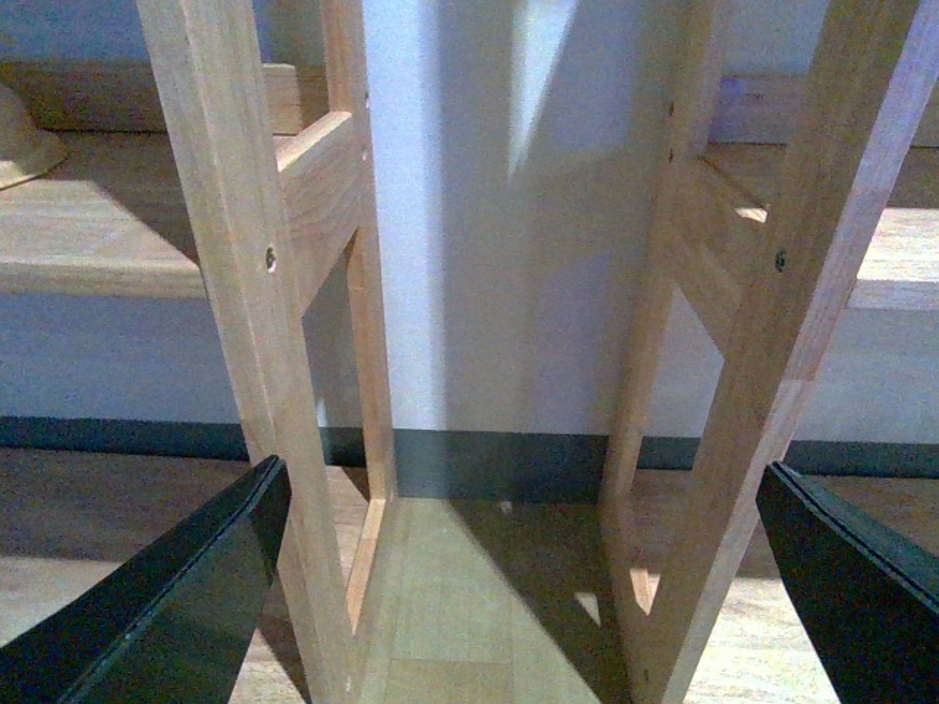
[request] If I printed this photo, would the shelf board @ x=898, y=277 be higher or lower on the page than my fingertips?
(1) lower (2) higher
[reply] (2) higher
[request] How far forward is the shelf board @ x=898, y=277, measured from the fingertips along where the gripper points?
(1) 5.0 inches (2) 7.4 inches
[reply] (2) 7.4 inches
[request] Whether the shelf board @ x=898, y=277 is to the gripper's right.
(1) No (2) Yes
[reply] (2) Yes
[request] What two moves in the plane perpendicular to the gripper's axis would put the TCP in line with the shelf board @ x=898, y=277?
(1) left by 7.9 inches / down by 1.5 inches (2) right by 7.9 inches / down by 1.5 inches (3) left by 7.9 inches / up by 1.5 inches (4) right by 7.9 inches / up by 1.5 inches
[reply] (2) right by 7.9 inches / down by 1.5 inches
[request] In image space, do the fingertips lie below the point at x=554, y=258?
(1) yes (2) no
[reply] (1) yes
